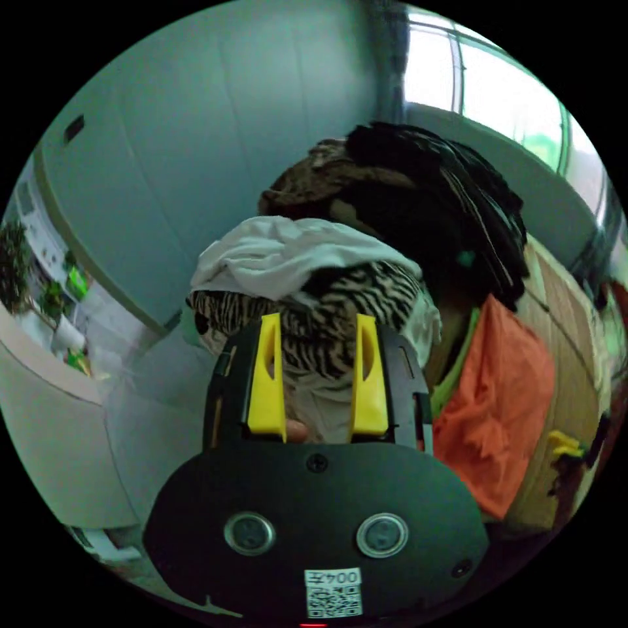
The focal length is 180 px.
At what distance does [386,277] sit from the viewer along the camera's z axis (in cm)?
30.1

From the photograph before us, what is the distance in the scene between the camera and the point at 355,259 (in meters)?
0.299

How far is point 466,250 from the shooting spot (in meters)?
0.481

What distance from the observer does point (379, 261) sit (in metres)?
0.308

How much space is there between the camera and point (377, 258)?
30.6cm
